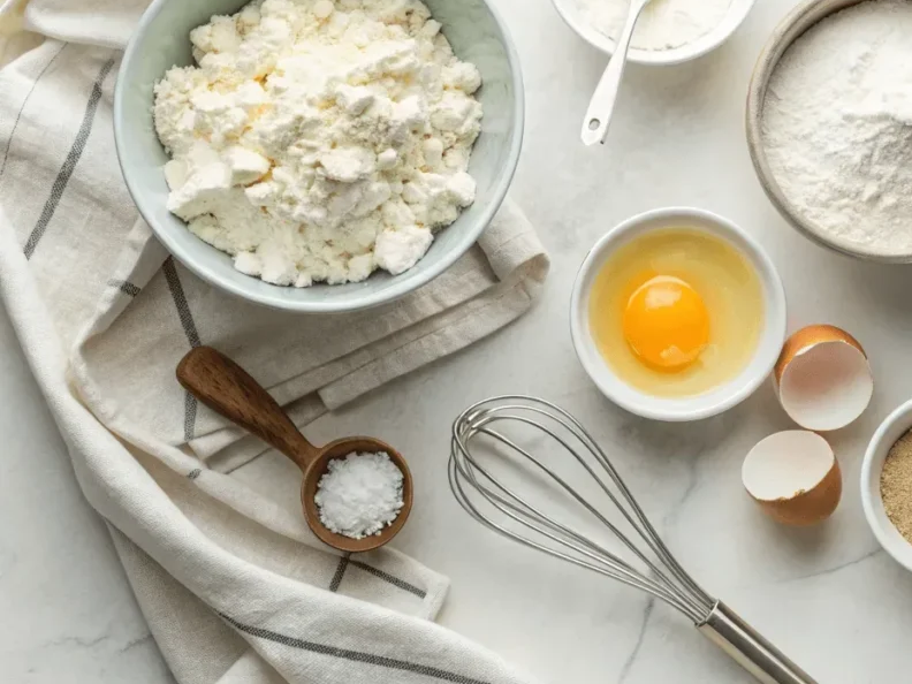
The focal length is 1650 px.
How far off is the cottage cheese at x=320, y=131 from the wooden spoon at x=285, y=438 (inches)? 6.6 inches
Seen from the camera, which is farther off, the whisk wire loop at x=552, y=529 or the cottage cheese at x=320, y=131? the whisk wire loop
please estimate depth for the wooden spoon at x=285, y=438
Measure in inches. 31.1 inches
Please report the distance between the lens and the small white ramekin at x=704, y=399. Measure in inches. 31.6 inches
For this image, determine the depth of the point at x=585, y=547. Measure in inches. 32.3 inches
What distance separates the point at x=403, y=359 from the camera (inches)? 31.9 inches
